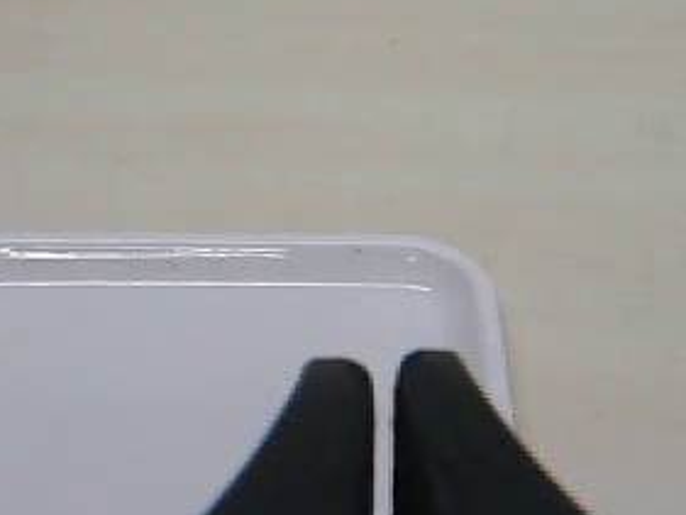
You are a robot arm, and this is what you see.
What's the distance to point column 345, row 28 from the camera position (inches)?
~22.8 in
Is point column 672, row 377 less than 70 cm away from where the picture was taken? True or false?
true
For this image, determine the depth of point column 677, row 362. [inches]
~15.9 in
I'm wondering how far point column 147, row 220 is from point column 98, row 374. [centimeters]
~8.0 cm
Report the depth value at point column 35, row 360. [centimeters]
~40.5 cm
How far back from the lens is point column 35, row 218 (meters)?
~0.462 m
